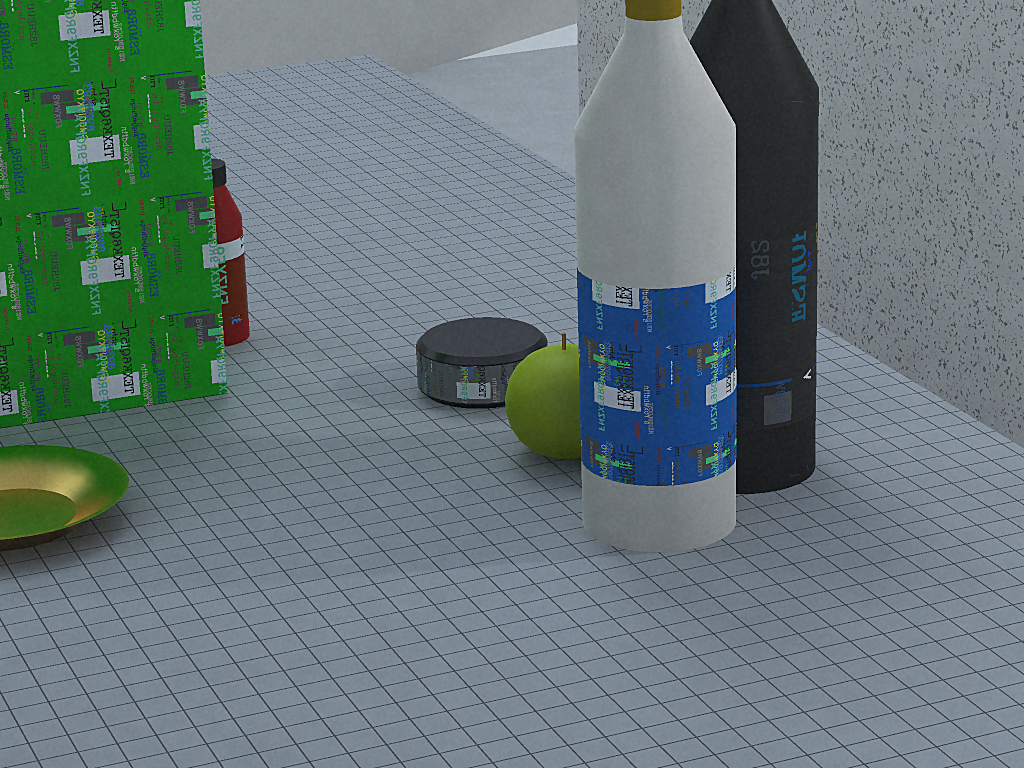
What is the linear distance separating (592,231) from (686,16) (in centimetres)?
105.9

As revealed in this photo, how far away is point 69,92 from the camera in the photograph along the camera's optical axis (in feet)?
5.511

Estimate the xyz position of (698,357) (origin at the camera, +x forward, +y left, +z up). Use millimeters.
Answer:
(1490, -102, 14)

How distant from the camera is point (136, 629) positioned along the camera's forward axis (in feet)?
4.765

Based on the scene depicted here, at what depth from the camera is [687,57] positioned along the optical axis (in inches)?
57.40

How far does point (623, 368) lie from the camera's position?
149.2 centimetres

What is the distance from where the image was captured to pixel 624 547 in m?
1.531

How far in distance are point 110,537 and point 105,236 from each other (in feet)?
0.775

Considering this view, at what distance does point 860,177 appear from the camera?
7.373ft

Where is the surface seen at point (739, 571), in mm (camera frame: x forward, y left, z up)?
(1498, -125, -103)

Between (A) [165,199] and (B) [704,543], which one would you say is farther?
(A) [165,199]

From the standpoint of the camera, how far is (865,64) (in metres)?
2.209

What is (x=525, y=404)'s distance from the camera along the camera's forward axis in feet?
5.344

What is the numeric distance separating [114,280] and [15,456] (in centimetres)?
14.5

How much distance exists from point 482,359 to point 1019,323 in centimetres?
51.8

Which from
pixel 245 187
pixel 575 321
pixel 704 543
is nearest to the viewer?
pixel 704 543

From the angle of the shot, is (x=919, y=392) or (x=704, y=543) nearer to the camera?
(x=704, y=543)
